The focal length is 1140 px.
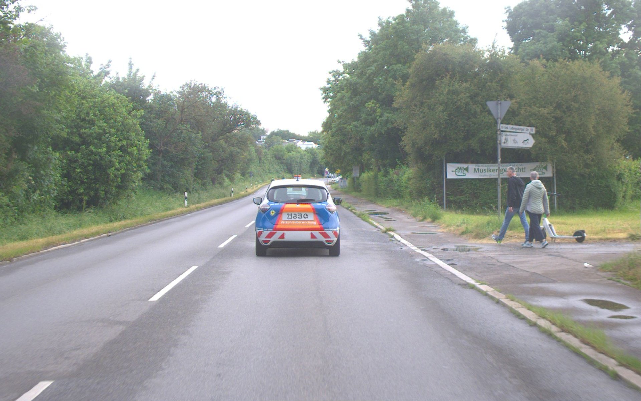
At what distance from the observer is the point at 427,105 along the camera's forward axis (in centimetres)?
5474

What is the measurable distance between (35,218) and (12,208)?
3.52 ft

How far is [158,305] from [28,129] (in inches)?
1195

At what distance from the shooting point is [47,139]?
140 feet

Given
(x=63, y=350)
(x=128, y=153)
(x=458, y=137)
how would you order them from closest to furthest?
(x=63, y=350), (x=128, y=153), (x=458, y=137)

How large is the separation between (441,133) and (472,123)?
57.2 inches

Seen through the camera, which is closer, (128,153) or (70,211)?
(70,211)

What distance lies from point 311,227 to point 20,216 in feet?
58.7

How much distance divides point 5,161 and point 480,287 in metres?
24.6

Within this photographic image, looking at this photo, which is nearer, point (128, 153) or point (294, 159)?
point (294, 159)

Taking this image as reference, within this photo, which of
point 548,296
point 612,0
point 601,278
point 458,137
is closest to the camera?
point 548,296

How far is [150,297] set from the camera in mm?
14768

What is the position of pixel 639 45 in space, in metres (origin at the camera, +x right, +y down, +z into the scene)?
(19.34, -9.06, 69.00)

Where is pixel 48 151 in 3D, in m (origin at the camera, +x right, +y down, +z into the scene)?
(-11.04, -1.81, 46.86)

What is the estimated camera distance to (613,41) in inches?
2543

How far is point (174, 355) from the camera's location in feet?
32.3

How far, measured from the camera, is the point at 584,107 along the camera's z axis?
50655mm

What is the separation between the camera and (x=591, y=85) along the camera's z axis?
51139 millimetres

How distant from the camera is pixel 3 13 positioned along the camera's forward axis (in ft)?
131

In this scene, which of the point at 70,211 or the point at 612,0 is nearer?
the point at 70,211

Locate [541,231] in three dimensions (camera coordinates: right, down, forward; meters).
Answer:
(4.96, 0.78, 25.49)

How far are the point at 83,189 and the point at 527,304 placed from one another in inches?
1430

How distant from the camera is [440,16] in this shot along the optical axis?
254 feet
